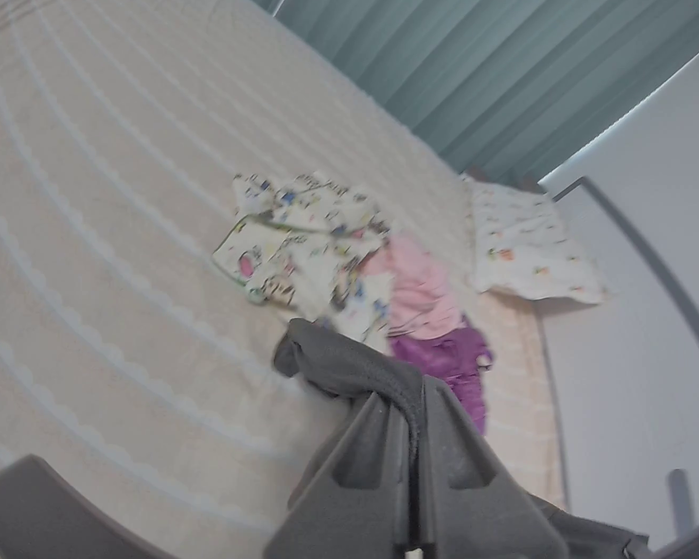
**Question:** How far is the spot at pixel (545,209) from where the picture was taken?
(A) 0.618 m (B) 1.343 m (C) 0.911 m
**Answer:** C

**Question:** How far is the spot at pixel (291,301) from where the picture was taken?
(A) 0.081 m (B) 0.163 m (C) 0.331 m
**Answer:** C

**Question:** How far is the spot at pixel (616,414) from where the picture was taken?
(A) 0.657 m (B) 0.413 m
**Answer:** B

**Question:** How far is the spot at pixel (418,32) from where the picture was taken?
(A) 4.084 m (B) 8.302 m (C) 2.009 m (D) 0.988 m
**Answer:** D

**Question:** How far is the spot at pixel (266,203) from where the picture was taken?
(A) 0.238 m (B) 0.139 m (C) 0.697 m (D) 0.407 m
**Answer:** D

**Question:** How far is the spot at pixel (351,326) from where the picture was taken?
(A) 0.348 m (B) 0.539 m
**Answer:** A

